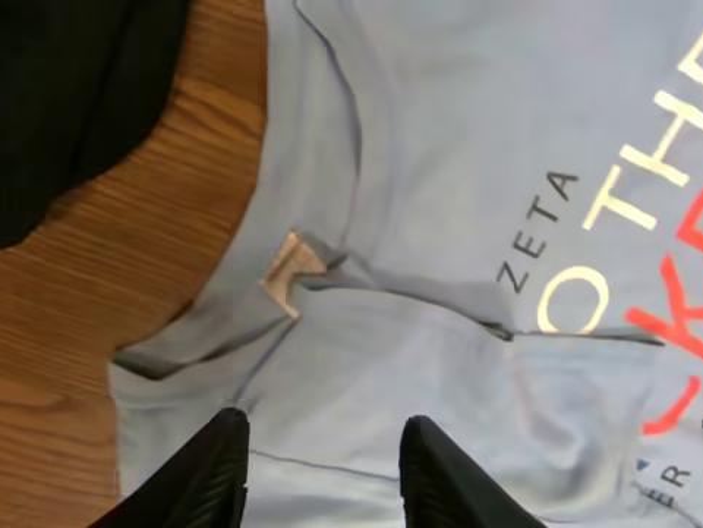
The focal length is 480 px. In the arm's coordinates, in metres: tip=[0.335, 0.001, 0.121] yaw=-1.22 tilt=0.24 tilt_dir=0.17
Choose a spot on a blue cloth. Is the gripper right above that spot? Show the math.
Blue cloth: pixel (473, 176)
Spot straight below the gripper: (315, 275)
Error right in the picture ≈ 0.070 m
Error up in the picture ≈ 0.046 m
Picture right, in the arm's axes = (cos(yaw), sin(yaw)) = (cos(-1.22), sin(-1.22)) = (0.344, -0.939)
Picture up, in the arm's axes = (-sin(yaw), cos(yaw)) = (0.939, 0.344)
Move = error right × picture right + error up × picture up = 0.070 × (0.344, -0.939) + 0.046 × (0.939, 0.344) = (0.067, -0.050) m
Goal = tip + move = (0.335, 0.001) + (0.067, -0.050) = (0.402, -0.049) m
Length of the move = √(0.067² + (-0.050)²) = 0.084 m
Lined up (within 0.02 m)? 0.084 ≥ 0.02, so no
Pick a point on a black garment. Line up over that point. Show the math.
Black garment: pixel (6, 103)
Spot straight below the gripper: (315, 275)
Error right in the picture ≈ -0.104 m
Error up in the picture ≈ 0.071 m
Picture right, in the arm's axes = (cos(yaw), sin(yaw)) = (cos(-1.22), sin(-1.22)) = (0.344, -0.939)
Picture up, in the arm's axes = (-sin(yaw), cos(yaw)) = (0.939, 0.344)
Move = error right × picture right + error up × picture up = -0.104 × (0.344, -0.939) + 0.071 × (0.939, 0.344) = (0.031, 0.122) m
Goal = tip + move = (0.335, 0.001) + (0.031, 0.122) = (0.366, 0.123) m
Length of the move = √(0.031² + 0.122²) = 0.126 m
Lined up already (within 0.02 m)? 0.126 ≥ 0.02, so no
